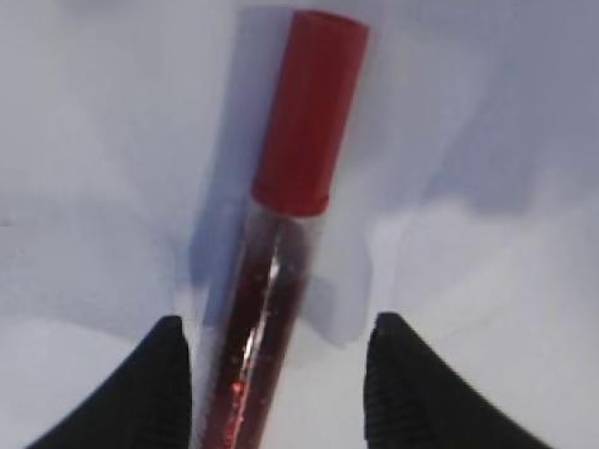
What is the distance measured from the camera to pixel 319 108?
10.0 cm

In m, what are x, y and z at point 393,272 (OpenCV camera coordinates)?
(0.019, 0.010, 0.128)

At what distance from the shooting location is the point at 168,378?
0.320 ft

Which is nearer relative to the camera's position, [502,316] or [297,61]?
[297,61]

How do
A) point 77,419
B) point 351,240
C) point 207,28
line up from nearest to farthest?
point 77,419 → point 207,28 → point 351,240

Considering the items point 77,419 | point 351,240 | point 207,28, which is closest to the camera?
point 77,419

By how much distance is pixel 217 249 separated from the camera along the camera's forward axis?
4.82 inches

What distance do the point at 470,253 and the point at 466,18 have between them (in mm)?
47

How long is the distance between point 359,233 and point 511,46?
4.3 centimetres

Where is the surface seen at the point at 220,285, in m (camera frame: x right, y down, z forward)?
(-0.016, 0.012, 0.126)

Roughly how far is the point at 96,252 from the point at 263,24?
5.5cm

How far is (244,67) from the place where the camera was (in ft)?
0.35

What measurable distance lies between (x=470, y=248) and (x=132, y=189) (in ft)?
0.22

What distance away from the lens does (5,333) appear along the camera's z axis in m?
0.13

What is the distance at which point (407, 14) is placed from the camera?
103 mm

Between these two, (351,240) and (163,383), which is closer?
(163,383)

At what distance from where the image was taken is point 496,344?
0.455ft

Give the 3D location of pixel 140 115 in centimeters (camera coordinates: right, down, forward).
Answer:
(-2.8, -1.9, 10.9)

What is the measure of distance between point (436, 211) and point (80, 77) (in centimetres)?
7.0

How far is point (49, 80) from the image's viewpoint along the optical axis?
0.347 ft

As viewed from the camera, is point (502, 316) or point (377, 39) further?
point (502, 316)

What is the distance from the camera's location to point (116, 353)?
0.13 m

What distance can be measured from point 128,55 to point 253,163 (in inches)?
1.14
